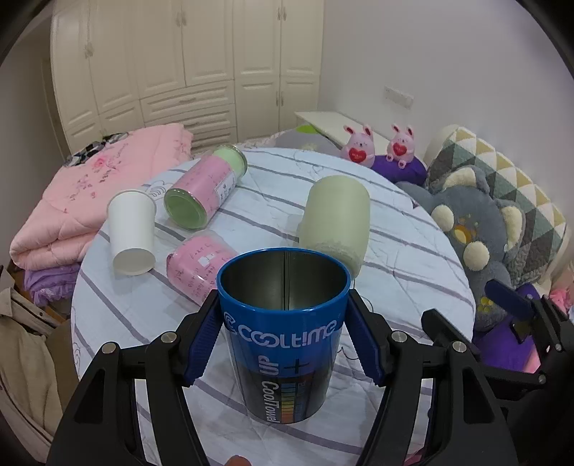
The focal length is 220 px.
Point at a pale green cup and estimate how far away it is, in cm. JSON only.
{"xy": [337, 219], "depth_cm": 20.3}
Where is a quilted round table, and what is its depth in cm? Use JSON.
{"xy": [413, 265], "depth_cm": 23.8}
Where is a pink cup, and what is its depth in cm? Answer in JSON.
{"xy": [201, 265], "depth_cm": 16.9}
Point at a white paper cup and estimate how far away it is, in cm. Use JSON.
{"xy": [131, 229], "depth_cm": 19.9}
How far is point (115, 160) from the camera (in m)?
0.782
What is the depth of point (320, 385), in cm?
10.4
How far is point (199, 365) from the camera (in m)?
0.072
